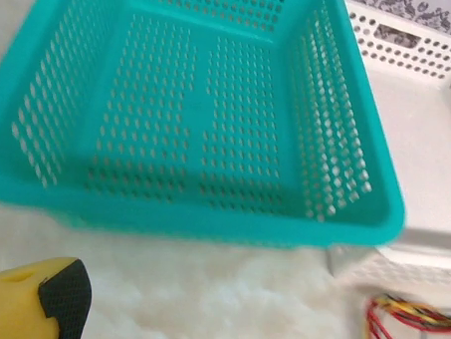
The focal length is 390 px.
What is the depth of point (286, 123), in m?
0.424
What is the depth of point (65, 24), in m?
0.285
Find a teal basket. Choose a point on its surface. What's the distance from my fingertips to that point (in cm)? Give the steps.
Where the fingertips would meet: at (282, 280), depth ≈ 9.4 cm
Teal basket: at (178, 91), depth ≈ 39.9 cm
Ahead = object depth - fingertip depth = 39.9 - 9.4 = 30.5 cm
Right of the fingertips ≈ -10.3 cm
Down from the fingertips ≈ -8.1 cm
Distance = √(ahead² + right² + down²) = √(30.5² + (-10.3)² + (-8.1)²) = 33.2 cm
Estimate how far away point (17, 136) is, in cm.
22.1
